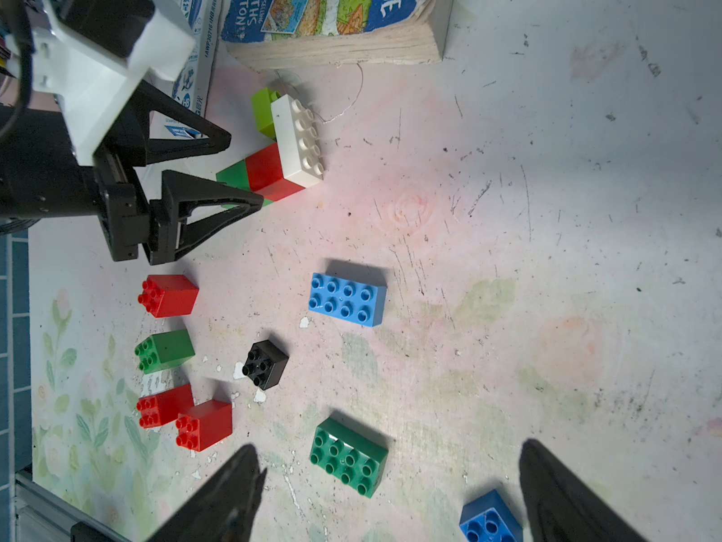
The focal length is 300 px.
### Estimate the camera's range to the spot at [560, 228]. Measure in cm. Tell me briefly.
It's about 20.5 cm away.

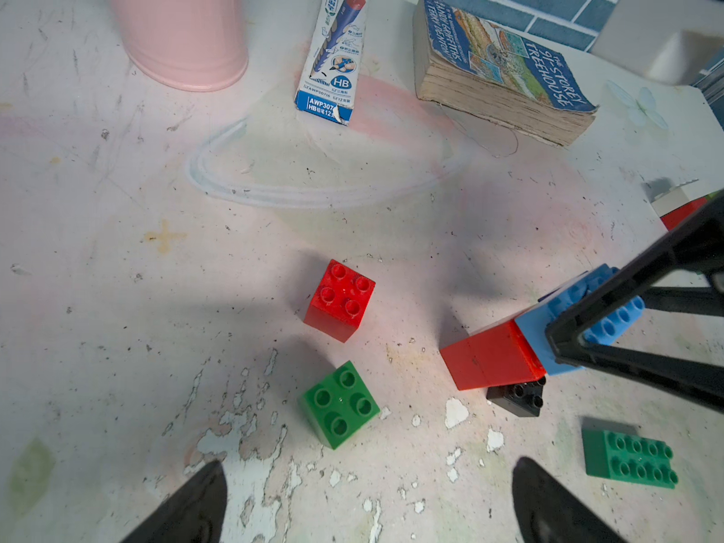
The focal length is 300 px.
### Estimate the camera's range to the spot at [285, 473]. Measure in cm. Tell me briefly.
It's about 17.5 cm away.

